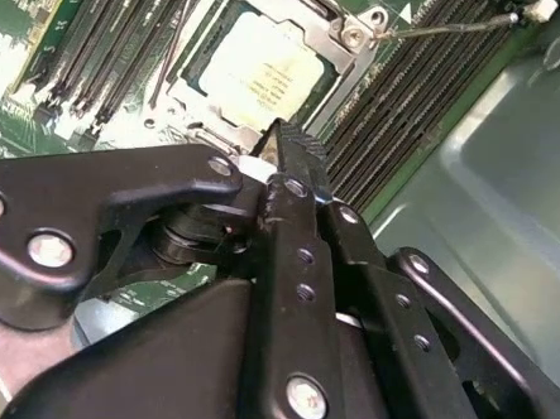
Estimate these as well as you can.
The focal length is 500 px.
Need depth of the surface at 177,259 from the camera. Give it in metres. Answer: approximately 0.113 metres
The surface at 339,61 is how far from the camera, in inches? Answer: approximately 8.4 inches
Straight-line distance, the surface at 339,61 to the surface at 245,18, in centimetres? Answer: approximately 4.4 centimetres
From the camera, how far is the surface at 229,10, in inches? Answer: approximately 8.0 inches
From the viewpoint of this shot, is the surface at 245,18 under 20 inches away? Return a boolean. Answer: true
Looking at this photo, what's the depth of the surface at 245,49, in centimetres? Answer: approximately 20.7 centimetres
